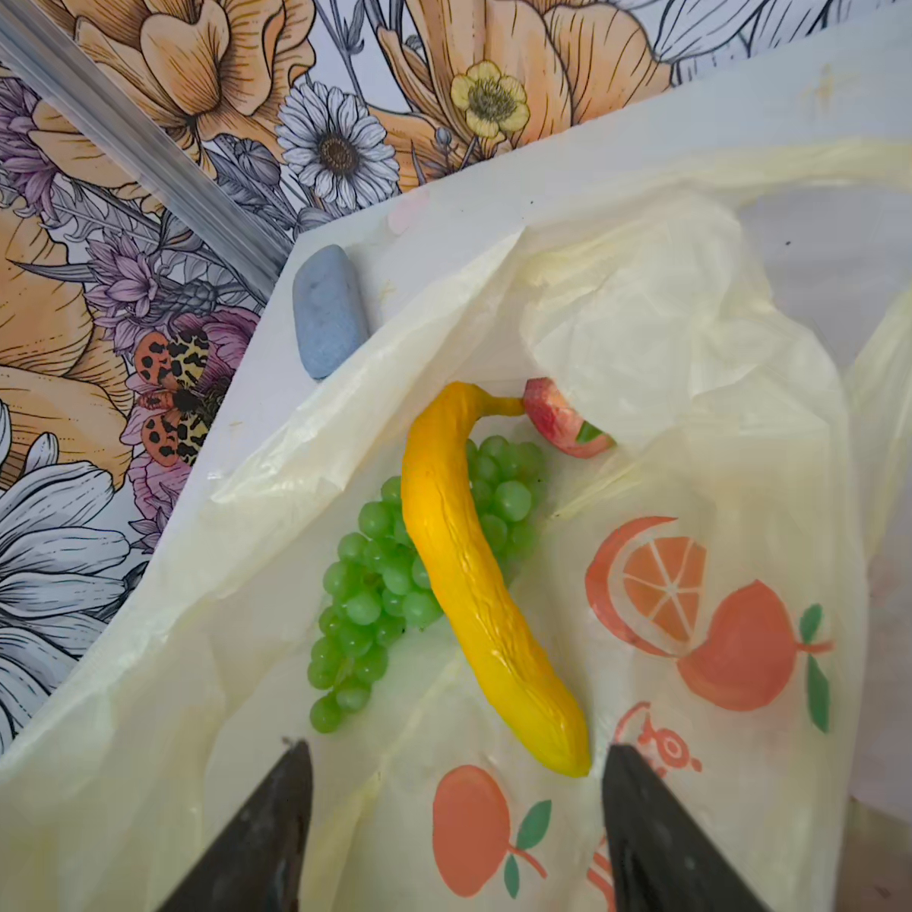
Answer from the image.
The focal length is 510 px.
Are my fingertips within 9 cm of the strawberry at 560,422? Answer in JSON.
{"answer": false}
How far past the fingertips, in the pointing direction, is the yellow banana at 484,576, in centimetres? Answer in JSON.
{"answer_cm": 11.3}
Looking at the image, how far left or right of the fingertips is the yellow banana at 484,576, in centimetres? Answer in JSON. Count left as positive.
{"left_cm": -1.4}
